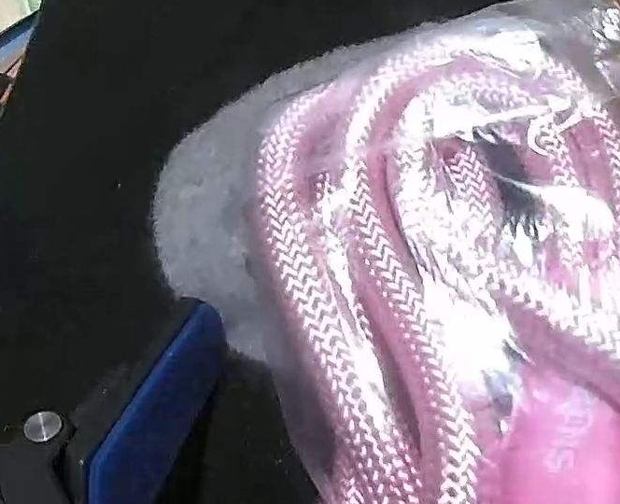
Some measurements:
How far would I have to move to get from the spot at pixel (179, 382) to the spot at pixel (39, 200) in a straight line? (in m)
Roughly 0.076 m.
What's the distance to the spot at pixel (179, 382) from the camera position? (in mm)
It's 100 mm away.
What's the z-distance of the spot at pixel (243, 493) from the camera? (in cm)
That's 10.3 cm.
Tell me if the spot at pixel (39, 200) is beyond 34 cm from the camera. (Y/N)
N
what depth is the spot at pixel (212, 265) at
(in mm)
I'd say 125 mm.
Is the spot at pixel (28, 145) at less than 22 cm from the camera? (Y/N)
Y
